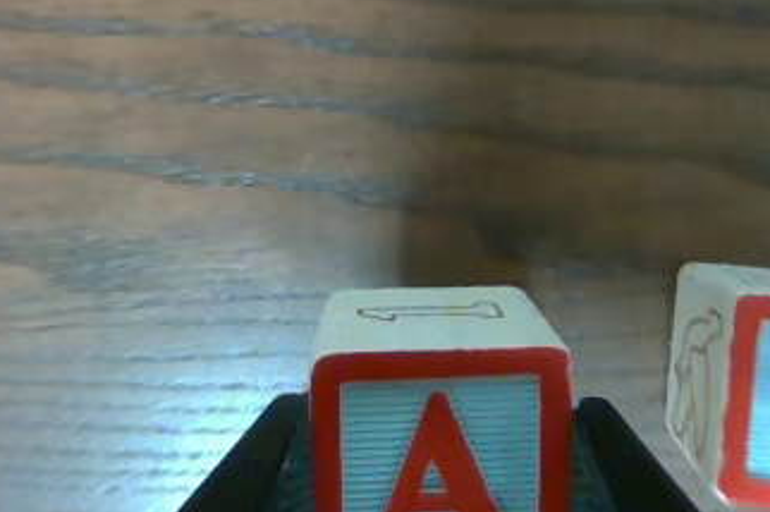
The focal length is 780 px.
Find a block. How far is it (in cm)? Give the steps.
Location: (438, 388)
Edges: (314, 440), (570, 440)
Span in the image = 570 − 314 = 256 px
True span ≈ 2.8 cm
Distance from the camera = focal length × true span ÷ span in the image = 780 × 2.8 ÷ 256 = 8.5 cm
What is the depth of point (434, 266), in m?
0.14
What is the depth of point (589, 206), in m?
0.14
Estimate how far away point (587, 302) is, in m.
0.14
